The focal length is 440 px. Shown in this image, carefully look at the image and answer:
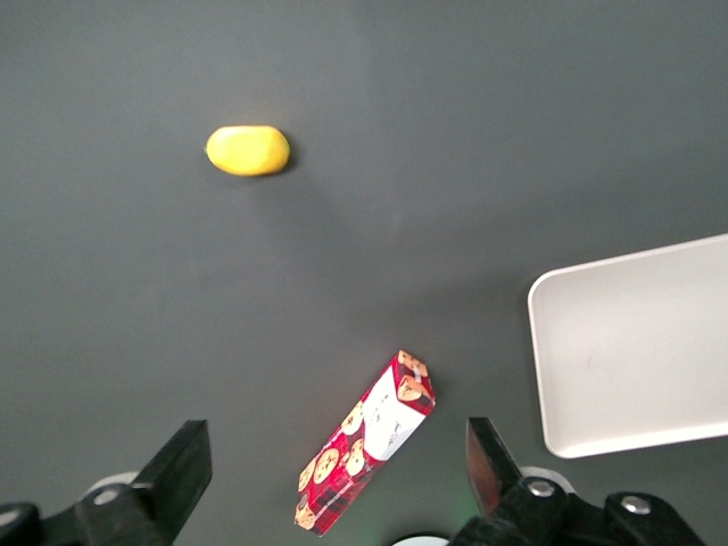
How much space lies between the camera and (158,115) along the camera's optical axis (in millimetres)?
472

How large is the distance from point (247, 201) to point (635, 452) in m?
0.604

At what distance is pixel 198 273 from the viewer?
52.9 centimetres

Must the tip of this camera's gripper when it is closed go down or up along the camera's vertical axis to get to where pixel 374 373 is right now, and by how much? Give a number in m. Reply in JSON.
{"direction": "down", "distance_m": 0.069}

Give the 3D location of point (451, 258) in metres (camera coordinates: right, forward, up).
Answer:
(0.098, 0.518, 0.024)

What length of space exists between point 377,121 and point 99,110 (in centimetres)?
29.9

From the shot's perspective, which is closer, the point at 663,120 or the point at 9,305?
the point at 663,120

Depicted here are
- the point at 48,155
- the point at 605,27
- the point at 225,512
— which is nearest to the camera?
the point at 605,27

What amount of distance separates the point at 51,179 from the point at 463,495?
2.171 ft

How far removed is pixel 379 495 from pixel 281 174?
46.1 cm

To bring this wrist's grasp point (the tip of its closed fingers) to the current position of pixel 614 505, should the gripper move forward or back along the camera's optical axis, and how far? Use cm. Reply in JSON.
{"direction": "back", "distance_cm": 6.9}

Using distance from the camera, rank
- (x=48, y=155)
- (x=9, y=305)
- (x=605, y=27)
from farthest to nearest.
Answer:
(x=9, y=305) → (x=48, y=155) → (x=605, y=27)

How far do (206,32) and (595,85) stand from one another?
404 mm

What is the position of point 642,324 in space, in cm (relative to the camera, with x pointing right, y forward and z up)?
(33.5, 53.5, -5.6)

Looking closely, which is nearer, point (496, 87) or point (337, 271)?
point (496, 87)

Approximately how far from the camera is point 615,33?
1.443ft

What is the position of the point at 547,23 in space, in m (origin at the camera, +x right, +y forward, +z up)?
(0.180, 0.438, 0.256)

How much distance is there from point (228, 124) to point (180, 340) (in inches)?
10.74

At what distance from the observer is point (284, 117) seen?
0.471 meters

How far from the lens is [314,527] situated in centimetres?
54.0

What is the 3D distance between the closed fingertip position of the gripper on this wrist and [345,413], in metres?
0.444

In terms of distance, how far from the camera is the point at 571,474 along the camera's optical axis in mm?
610

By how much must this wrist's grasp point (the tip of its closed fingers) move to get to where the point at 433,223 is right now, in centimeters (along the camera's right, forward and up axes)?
(8.8, 34.1, 11.6)

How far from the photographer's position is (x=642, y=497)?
0.313 ft

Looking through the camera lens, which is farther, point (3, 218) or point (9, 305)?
point (9, 305)

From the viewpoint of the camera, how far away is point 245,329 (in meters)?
0.552

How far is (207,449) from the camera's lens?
0.147 m
